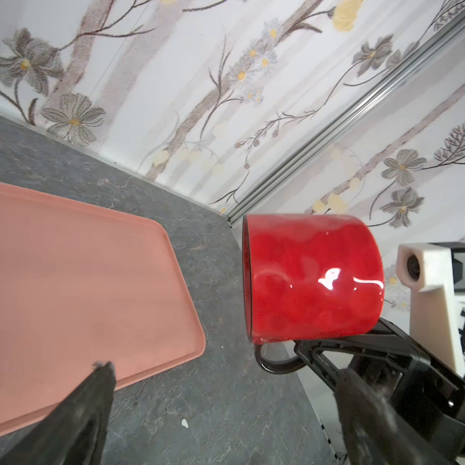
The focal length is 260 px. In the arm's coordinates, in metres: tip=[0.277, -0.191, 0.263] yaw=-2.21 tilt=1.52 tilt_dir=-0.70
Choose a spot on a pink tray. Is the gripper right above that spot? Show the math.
Pink tray: pixel (13, 285)
Going straight down, the gripper lands: below the picture
Offset right in the picture ~ -0.078 m
Offset up in the picture ~ 0.166 m
Picture right, in the arm's axes = (cos(yaw), sin(yaw)) = (cos(-2.21), sin(-2.21)) = (-0.597, -0.803)
Picture up, in the arm's axes = (-sin(yaw), cos(yaw)) = (0.803, -0.597)
Move = offset right * picture right + offset up * picture up = -0.078 * (-0.597, -0.803) + 0.166 * (0.803, -0.597) = (0.180, -0.036) m
New position = tip + move = (0.277, -0.191) + (0.180, -0.036) = (0.457, -0.227) m
Length of the move = sqrt(0.180**2 + (-0.036)**2) = 0.184 m
Lined up (within 0.02 m)? 0.184 >= 0.02, so no
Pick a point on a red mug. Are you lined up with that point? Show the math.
Red mug: pixel (313, 276)
Going straight down, the gripper lands: below the picture
Offset right in the picture ~ 0.042 m
Offset up in the picture ~ 0.062 m
Picture right, in the arm's axes = (cos(yaw), sin(yaw)) = (cos(-2.21), sin(-2.21)) = (-0.597, -0.803)
Picture up, in the arm's axes = (-sin(yaw), cos(yaw)) = (0.803, -0.597)
Move = offset right * picture right + offset up * picture up = 0.042 * (-0.597, -0.803) + 0.062 * (0.803, -0.597) = (0.025, -0.071) m
New position = tip + move = (0.277, -0.191) + (0.025, -0.071) = (0.302, -0.262) m
Length of the move = sqrt(0.025**2 + (-0.071)**2) = 0.075 m
Lined up (within 0.02 m)? 0.075 >= 0.02, so no
